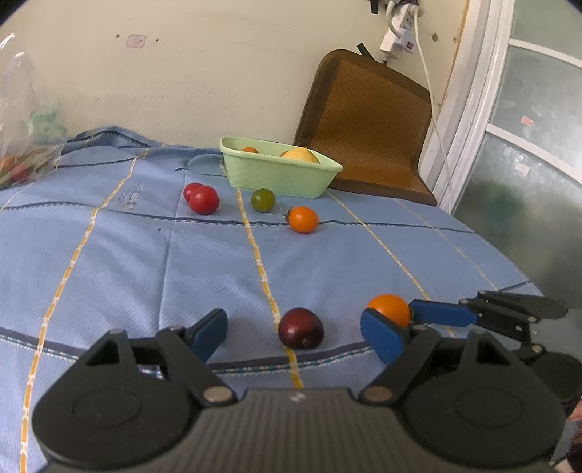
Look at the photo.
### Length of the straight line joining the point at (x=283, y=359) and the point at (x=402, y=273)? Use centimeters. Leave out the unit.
17

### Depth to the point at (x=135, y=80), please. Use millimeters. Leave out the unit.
334

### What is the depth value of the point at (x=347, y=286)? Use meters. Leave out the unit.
0.22

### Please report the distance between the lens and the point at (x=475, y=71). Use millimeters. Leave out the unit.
506

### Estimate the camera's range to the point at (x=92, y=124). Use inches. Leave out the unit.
13

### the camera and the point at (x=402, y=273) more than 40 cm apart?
No.

